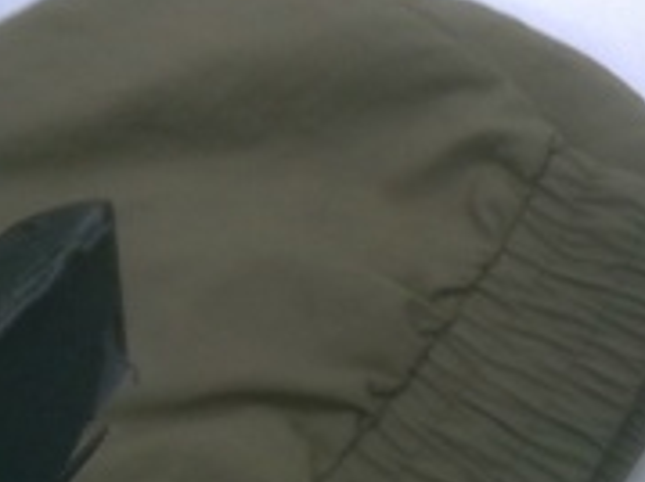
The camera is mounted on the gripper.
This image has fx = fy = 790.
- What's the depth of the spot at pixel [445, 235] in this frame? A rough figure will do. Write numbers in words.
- Twenty-two centimetres
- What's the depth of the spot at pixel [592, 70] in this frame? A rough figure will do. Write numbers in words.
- Twenty-four centimetres
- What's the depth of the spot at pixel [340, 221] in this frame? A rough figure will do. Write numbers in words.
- Twenty-three centimetres
